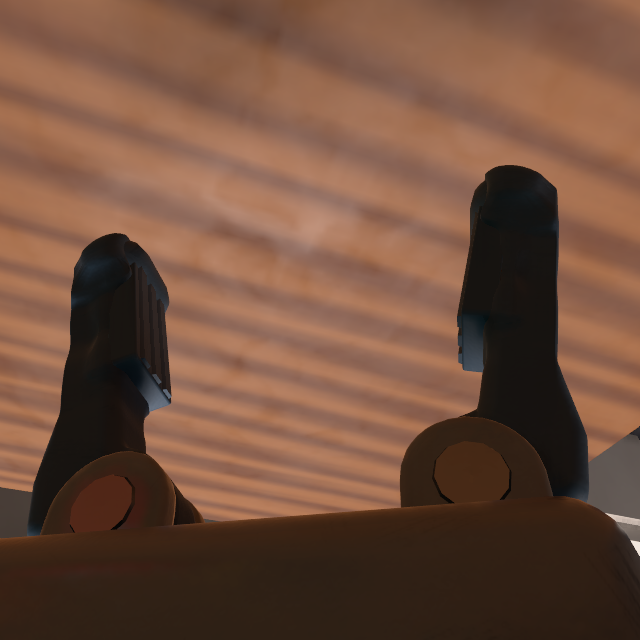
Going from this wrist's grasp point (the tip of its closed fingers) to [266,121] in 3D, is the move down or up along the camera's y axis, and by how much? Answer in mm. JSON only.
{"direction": "up", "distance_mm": 44}

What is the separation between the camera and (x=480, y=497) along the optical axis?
6.2 cm

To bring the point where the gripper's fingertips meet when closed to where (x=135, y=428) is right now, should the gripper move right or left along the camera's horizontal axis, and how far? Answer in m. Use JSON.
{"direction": "left", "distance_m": 0.030}

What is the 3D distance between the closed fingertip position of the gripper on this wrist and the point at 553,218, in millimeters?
53

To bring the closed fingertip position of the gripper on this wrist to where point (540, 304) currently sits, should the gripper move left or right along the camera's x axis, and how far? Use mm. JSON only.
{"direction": "right", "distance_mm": 38}

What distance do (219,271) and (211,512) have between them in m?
0.23

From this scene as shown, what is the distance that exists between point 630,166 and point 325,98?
10.4cm

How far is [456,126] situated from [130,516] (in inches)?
5.78

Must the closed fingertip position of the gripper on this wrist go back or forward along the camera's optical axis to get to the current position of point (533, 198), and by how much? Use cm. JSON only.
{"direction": "back", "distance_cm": 2.4}

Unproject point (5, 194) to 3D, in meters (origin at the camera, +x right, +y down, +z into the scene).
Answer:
(-0.113, -0.045, 0.187)

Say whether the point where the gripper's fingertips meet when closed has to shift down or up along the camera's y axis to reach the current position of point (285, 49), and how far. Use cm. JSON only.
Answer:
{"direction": "up", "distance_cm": 5.9}

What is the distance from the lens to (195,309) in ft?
0.74

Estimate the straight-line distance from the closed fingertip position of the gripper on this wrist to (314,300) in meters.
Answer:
0.10

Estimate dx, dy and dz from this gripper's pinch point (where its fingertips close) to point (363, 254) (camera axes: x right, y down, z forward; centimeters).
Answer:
(2.0, -0.7, 8.1)

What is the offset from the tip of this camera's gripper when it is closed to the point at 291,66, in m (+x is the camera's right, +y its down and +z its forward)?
(-0.006, -0.056, 0.032)

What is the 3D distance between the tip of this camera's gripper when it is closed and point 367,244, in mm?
81

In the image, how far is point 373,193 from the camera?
0.18m

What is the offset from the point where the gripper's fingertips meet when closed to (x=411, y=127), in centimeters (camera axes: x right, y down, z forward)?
(3.2, -4.2, 4.4)

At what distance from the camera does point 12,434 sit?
30.3 centimetres

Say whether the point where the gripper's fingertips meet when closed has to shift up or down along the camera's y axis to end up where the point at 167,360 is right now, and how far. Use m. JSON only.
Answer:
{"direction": "down", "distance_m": 0.028}
